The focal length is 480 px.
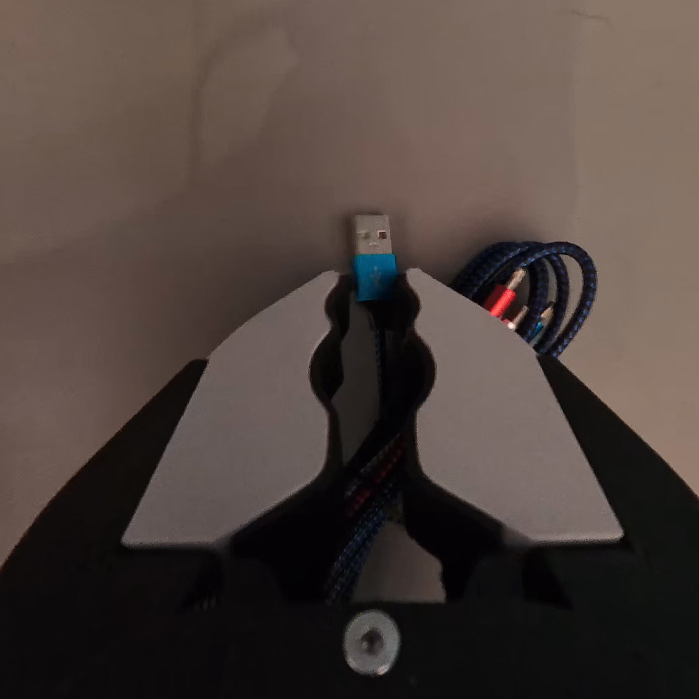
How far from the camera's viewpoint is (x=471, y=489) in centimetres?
7.1

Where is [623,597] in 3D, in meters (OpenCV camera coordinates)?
(0.033, 0.029, 0.058)

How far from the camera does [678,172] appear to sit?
135 mm

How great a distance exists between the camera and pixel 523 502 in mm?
69

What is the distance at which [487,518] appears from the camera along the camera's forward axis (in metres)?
0.07

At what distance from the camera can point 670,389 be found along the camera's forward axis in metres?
0.14

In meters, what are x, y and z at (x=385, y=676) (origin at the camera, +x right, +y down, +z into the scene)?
(0.004, 0.032, 0.051)

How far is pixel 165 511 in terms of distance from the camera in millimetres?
72

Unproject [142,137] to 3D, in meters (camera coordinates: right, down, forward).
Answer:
(-0.071, -0.074, 0.165)

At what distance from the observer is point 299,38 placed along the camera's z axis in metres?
0.15

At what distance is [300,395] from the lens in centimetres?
8.9

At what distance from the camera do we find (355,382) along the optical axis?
15.2 cm
